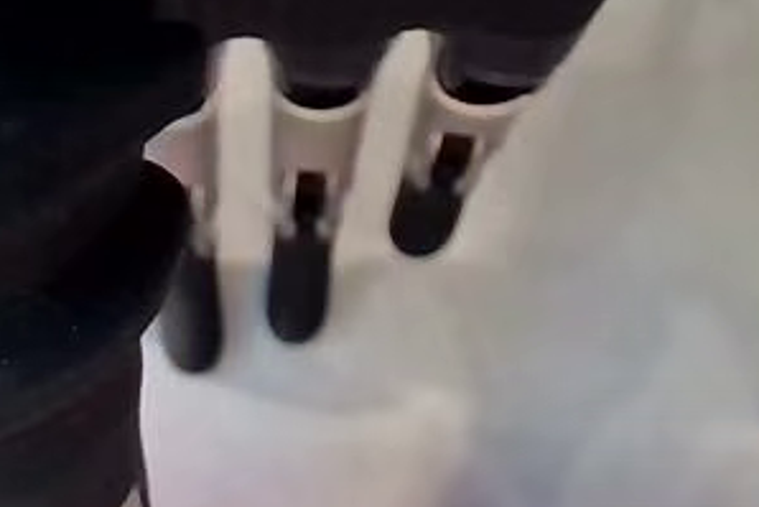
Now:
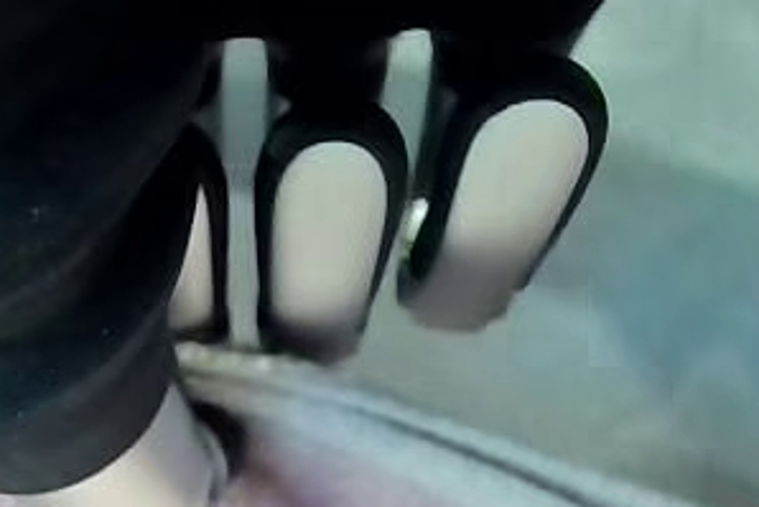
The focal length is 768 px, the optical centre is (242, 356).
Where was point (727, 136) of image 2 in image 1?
out of view
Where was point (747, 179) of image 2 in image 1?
out of view
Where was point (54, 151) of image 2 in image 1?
on the gripper
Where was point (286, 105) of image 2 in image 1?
on the gripper
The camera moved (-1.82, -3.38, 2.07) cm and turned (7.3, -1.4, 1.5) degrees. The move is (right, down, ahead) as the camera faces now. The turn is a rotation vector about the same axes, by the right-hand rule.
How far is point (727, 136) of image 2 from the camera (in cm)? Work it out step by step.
Match in image 1: out of view, so can't triangulate
Depth ≈ 13.8 cm
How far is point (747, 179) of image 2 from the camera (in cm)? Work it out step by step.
Match in image 1: out of view, so can't triangulate
Depth ≈ 13.9 cm
